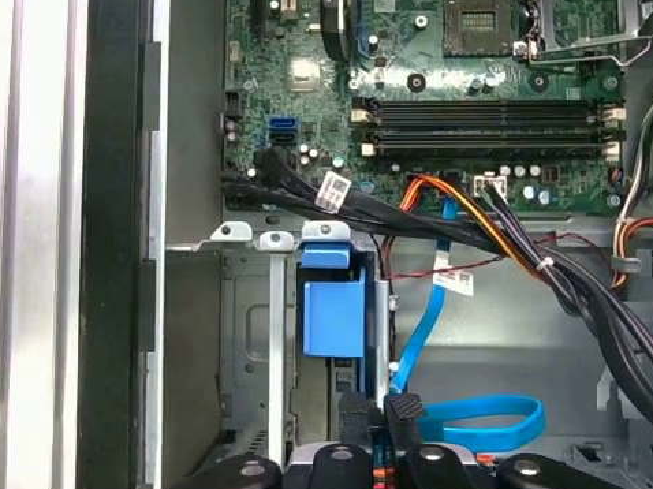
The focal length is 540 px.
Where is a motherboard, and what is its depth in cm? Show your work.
Pixel: (455, 40)
Endpoints: (228, 45), (594, 45)
Span in the image = 594 - 228 = 366 px
True span ~ 22.0 cm
Depth = focal length * true span / span in the image = 540 * 22.0 / 366 = 32.5 cm
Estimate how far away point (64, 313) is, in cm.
36.2
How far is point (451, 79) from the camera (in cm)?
33.5
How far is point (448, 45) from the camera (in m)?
0.334
